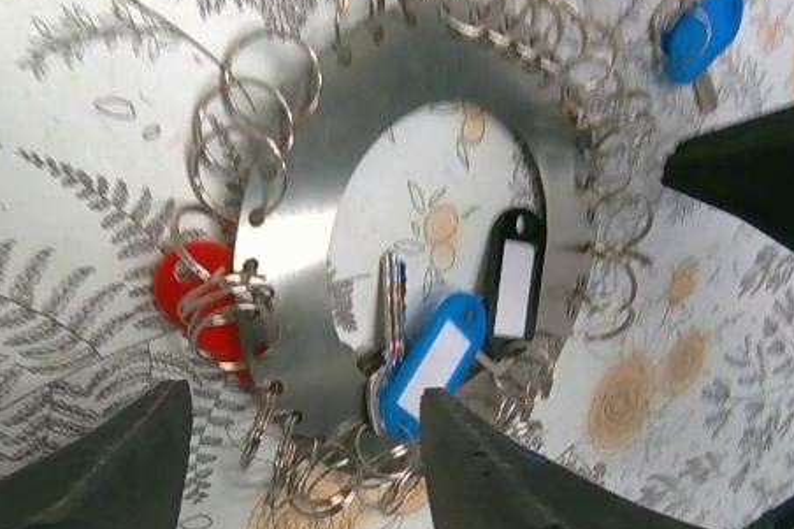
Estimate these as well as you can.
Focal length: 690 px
With respect to the blue key located at (707, 28), the fingertips show up on the left side of the frame.
With respect to the blue-tagged key located at (441, 355), the fingertips show up on the left side of the frame.
